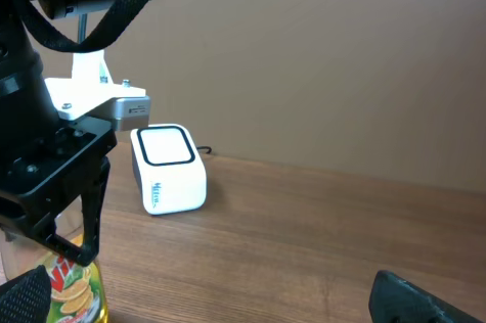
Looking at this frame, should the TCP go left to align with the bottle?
yes
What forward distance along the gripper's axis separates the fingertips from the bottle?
3.8 inches
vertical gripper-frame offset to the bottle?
5.2 inches down
